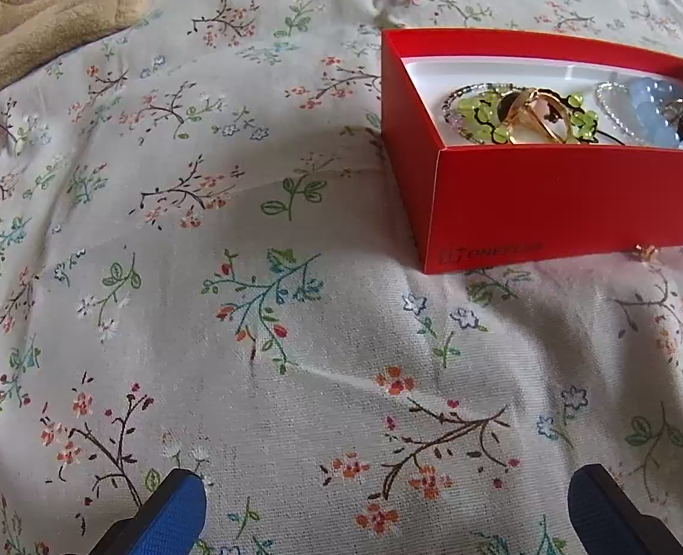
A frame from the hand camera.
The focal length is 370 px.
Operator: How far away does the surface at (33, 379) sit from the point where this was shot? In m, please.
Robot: 0.159
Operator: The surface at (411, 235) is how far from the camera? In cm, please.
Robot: 17.0
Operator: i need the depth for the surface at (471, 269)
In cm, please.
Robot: 16.3
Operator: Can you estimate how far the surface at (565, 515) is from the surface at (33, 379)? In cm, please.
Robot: 21.5
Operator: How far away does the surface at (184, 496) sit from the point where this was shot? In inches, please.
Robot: 3.6
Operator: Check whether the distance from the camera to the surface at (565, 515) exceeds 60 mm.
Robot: yep
